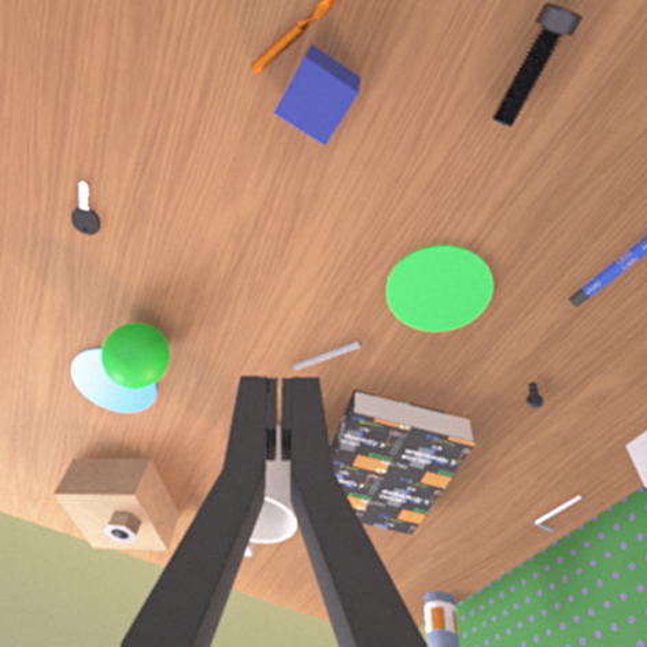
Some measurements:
gap between jaw tips and the cube seen at column 318, row 95?
26.2 cm
Nearest to the fingers out of the drill bit seen at column 296, row 32 and the ball?
the drill bit
my fingertips and the key seen at column 85, row 214: how far apart?
38.9 cm
How far forward must the end effector still travel before its fingertips come level with the bolt seen at column 536, row 59?
26.8 cm
What advance is still needed to bring the fingertips level with the driver bit seen at column 328, row 355?
26.8 cm
How far ahead of the fingertips is the coaster seen at column 439, row 288, measured along the gripper's pointing direction?
26.6 cm
Need the left-right offset of the coaster seen at column 439, row 288 wrt the fingertips.
13.6 cm right
Robot, how far forward along the gripper's axis is pixel column 320, row 115 from your fingertips?
25.9 cm
